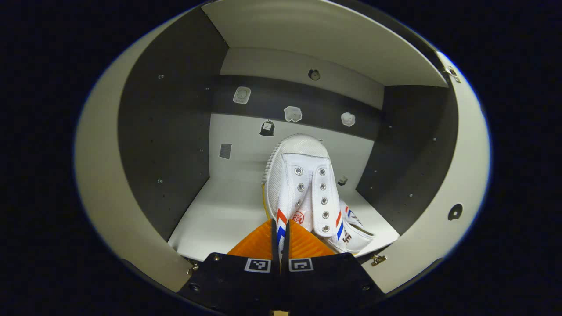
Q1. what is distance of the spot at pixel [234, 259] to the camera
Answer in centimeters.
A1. About 5.3 cm from the camera.

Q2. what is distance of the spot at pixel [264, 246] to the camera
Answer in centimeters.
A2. About 7.8 cm from the camera.

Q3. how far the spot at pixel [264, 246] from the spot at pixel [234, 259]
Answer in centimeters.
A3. ~2.9 cm

